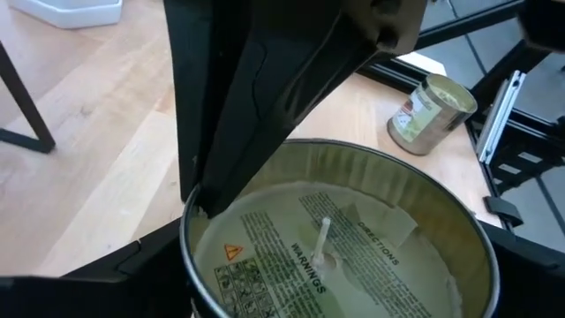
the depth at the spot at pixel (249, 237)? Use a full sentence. The image puts the spot at pixel (249, 237) at a depth of 3.7 in.
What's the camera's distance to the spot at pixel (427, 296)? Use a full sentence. The spot at pixel (427, 296) sits 3.2 in from the camera.
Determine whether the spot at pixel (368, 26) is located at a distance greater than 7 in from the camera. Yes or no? no
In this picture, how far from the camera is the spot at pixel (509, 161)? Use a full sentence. The spot at pixel (509, 161) has a depth from the camera of 22.8 in.
